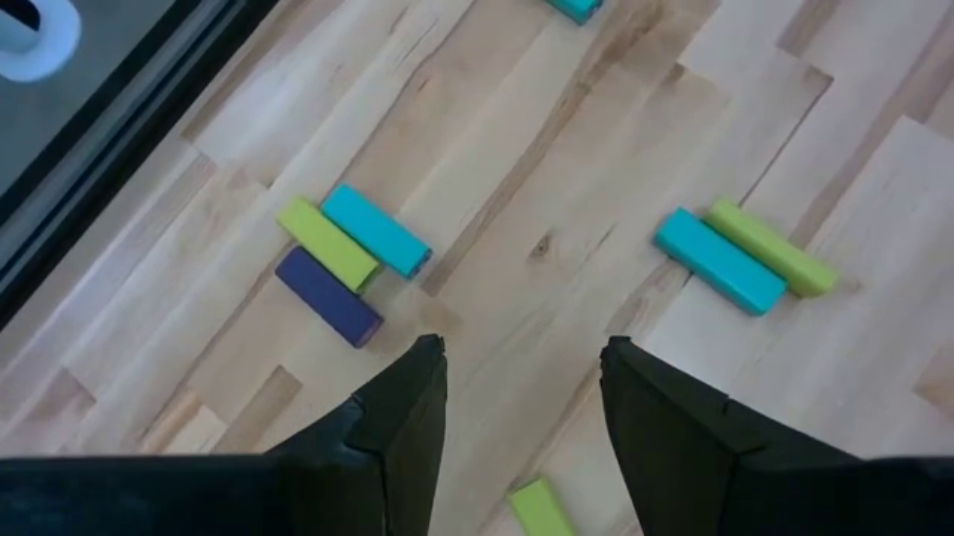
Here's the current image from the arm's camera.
Q: Say someone nudges the yellow-green block at x=810, y=277 straight away from the middle of the picture. Would it slide right or left?
A: right
Q: Which is nearer to bumping into the bottom border of the picture: the cyan block at x=687, y=238 or the yellow-green bar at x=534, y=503?
A: the yellow-green bar
Q: If the cyan block at x=687, y=238 and the purple block at x=309, y=280 are sorted by x with reverse=True, which ends up last, the purple block at x=309, y=280 or the cyan block at x=687, y=238?
A: the purple block
Q: If you number the objects in this photo along a horizontal line so that the yellow-green bar gets a smaller number than the cyan block at x=687, y=238, do you start counting from the left or right?
A: left
Q: In standard pixel coordinates, does the yellow-green block at x=810, y=277 have a smaller x-coordinate than the yellow-green bar?
A: no
